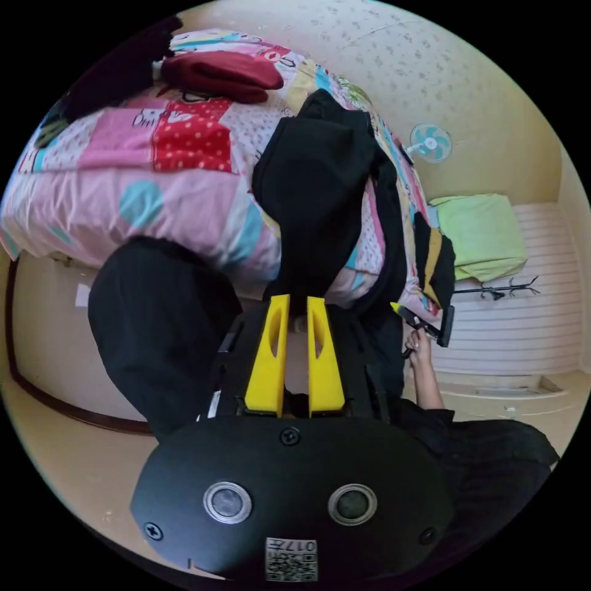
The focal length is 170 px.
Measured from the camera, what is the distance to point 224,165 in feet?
0.58

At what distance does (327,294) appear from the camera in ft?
1.26

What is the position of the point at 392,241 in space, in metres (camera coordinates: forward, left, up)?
(0.435, -0.268, 0.172)

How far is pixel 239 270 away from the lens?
27.1cm

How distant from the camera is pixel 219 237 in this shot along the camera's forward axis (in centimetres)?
21.0

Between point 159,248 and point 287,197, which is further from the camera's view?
point 287,197

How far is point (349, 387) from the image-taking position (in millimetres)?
67

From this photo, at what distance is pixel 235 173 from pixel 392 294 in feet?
1.63

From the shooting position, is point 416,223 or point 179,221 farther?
point 416,223

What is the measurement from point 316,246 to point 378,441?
27.2 cm

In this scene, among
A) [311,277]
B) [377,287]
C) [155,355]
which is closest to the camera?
[155,355]

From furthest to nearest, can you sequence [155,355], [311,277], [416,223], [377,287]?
1. [416,223]
2. [377,287]
3. [311,277]
4. [155,355]

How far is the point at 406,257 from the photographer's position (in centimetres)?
49.8

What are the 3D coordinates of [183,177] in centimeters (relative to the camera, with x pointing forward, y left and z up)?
(15.3, 14.1, 15.4)

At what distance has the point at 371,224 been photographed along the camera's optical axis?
1.371 ft

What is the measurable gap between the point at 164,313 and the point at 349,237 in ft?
1.07

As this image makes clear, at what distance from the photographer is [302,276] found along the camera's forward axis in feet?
0.95

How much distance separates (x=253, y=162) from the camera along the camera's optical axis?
0.706ft

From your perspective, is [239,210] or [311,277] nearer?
[239,210]

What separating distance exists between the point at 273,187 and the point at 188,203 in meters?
0.12

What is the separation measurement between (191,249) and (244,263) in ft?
0.27

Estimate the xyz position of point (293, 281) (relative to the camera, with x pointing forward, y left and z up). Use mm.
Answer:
(288, 7, 34)

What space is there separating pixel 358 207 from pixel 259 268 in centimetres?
26.9
